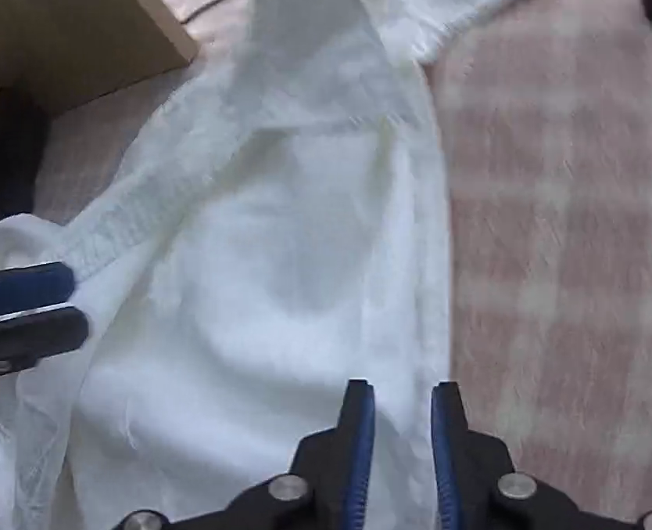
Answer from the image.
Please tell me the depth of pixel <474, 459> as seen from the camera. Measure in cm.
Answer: 8.3
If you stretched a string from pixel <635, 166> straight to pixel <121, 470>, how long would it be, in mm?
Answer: 240
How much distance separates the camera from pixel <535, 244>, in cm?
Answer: 13.0
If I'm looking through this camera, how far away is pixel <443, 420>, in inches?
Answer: 3.8
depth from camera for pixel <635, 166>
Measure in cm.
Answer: 11.9
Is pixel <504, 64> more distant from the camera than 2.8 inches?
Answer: Yep.
